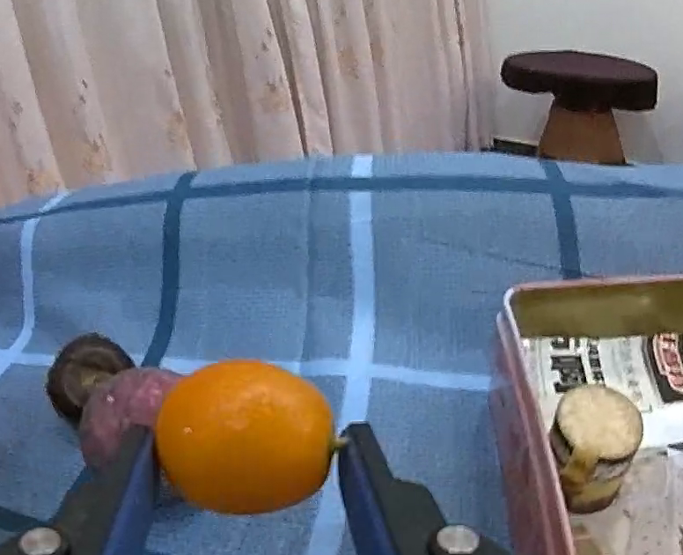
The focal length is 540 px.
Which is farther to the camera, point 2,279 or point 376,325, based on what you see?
point 2,279

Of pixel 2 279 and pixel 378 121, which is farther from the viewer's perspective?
pixel 378 121

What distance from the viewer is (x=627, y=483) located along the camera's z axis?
170mm

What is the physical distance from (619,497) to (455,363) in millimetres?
96

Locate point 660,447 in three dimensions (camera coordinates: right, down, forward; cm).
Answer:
(13.0, 6.4, 18.0)

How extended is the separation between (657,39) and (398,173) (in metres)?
2.313

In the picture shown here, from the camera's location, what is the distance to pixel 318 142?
147.6 cm

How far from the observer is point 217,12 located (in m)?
1.175

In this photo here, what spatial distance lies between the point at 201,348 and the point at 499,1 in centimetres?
247.7

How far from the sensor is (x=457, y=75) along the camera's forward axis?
2.104 m

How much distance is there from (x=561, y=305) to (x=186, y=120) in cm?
113.8

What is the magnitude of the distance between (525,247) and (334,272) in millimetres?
97

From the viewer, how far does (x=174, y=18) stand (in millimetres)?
1075

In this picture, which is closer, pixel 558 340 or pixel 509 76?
pixel 558 340

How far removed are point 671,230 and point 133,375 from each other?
262 mm

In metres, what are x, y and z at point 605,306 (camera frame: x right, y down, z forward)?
(0.114, 0.011, 0.212)

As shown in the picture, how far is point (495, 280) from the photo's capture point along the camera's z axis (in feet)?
0.829

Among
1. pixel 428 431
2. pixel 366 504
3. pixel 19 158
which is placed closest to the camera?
pixel 366 504

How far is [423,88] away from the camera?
1.962 metres

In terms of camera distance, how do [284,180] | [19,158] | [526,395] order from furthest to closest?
[19,158]
[284,180]
[526,395]

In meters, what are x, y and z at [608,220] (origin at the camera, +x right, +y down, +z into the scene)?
(0.137, -0.030, 0.251)

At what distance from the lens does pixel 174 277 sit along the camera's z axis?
0.924 ft

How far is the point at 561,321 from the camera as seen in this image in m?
0.216
